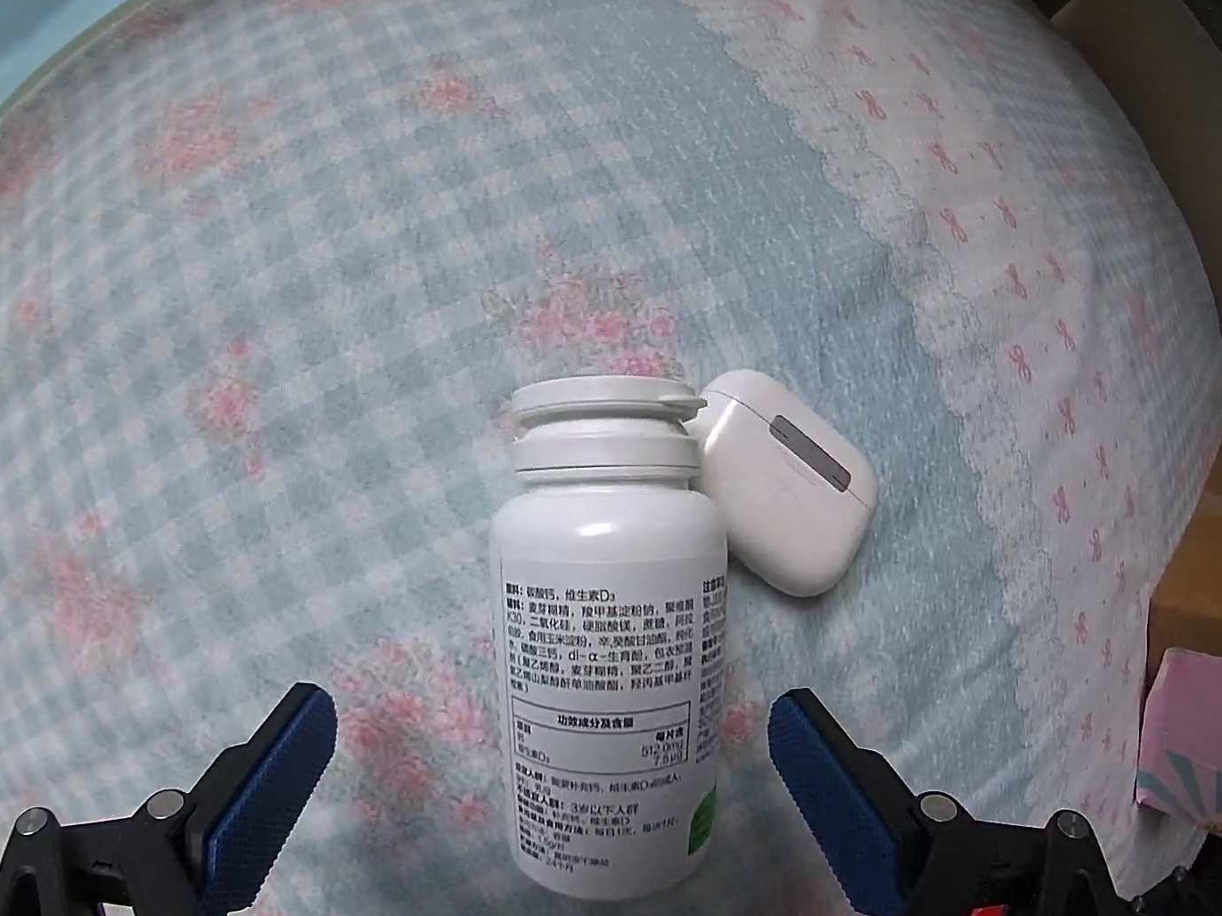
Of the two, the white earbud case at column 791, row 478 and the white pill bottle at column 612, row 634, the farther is the white earbud case.
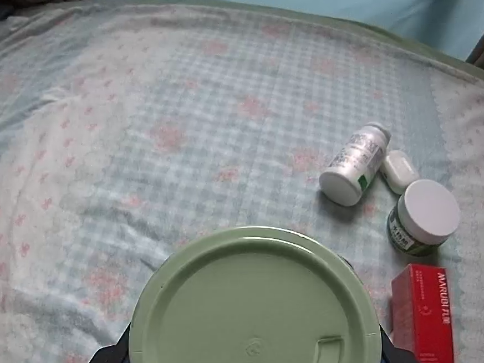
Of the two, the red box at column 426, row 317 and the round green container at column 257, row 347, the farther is the red box.
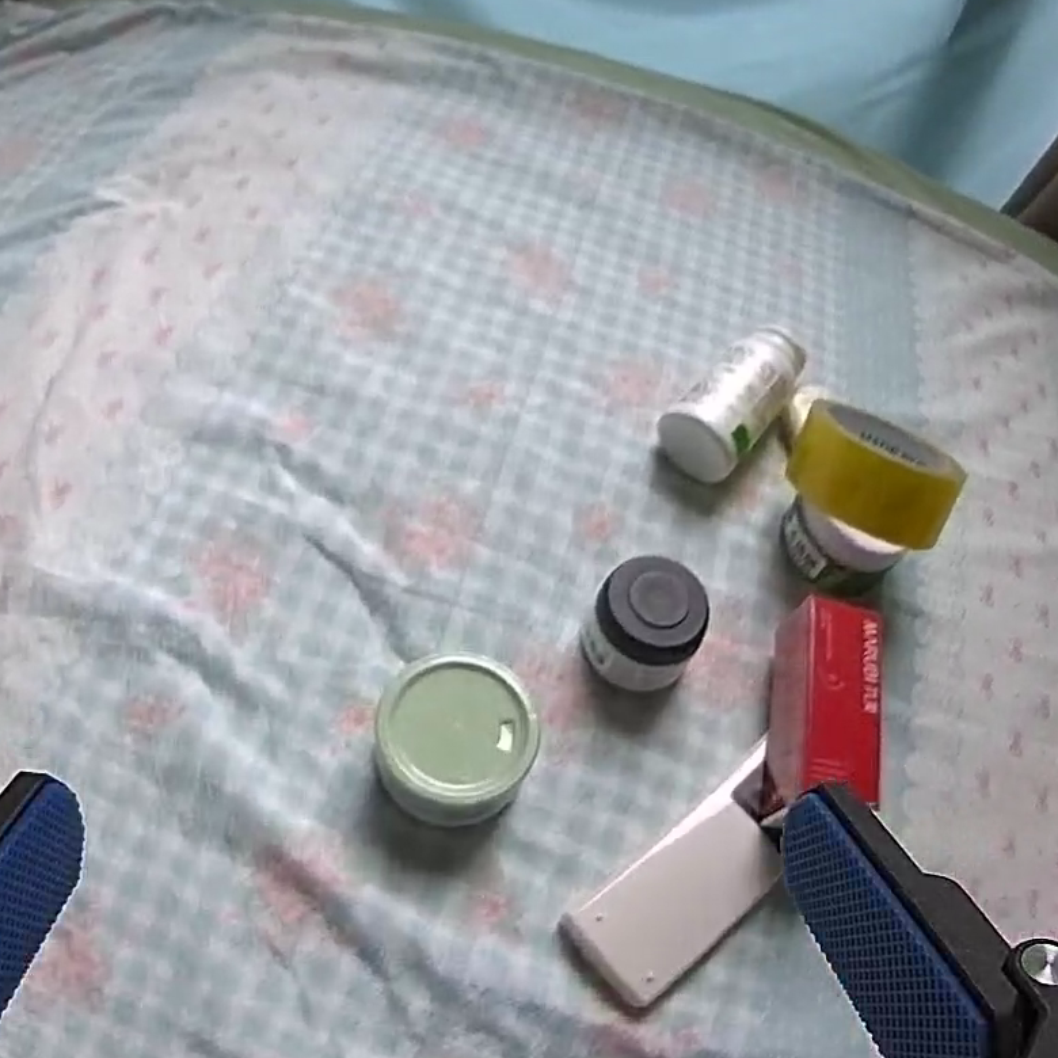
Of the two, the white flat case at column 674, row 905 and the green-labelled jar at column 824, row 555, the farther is the green-labelled jar.
